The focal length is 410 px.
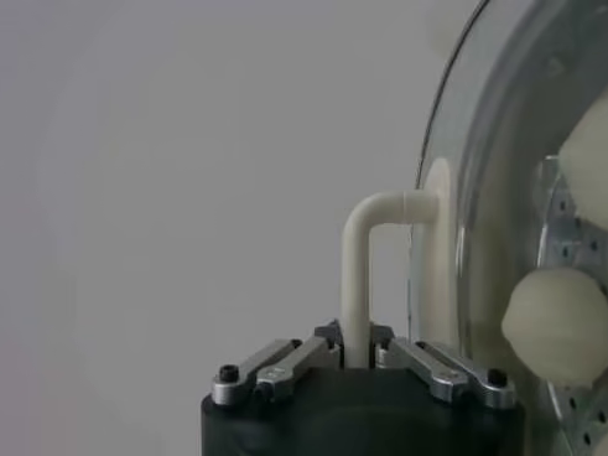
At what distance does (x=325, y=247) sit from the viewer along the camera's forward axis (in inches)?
21.42

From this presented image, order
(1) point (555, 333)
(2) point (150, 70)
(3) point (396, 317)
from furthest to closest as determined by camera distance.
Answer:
(2) point (150, 70)
(3) point (396, 317)
(1) point (555, 333)

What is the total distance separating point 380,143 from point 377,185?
0.058 meters

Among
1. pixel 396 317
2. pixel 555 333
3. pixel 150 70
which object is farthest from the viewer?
pixel 150 70

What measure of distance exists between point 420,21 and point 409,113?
5.27 inches

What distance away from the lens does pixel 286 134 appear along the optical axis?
0.558 meters

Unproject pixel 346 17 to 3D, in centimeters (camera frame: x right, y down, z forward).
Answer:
(5.9, -29.3, 56.5)

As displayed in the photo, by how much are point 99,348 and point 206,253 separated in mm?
187

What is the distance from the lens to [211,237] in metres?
0.558

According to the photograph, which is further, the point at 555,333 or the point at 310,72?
the point at 310,72

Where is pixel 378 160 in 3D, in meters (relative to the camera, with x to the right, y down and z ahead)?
(0.101, -0.091, 0.547)

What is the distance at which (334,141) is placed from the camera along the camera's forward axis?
55.3 cm

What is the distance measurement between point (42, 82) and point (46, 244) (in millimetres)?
223

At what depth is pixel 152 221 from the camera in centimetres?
56.6

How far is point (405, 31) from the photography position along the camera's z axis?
1.832 feet

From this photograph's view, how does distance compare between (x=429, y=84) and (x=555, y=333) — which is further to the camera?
(x=429, y=84)

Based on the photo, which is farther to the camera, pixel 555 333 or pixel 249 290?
pixel 249 290

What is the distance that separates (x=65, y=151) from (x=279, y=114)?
0.296 m

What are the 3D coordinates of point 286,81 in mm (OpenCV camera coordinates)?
(-23, -201, 564)

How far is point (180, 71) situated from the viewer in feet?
1.888

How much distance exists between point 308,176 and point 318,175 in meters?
0.013

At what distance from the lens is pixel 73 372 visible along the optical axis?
0.558 m

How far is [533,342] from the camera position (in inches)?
9.77
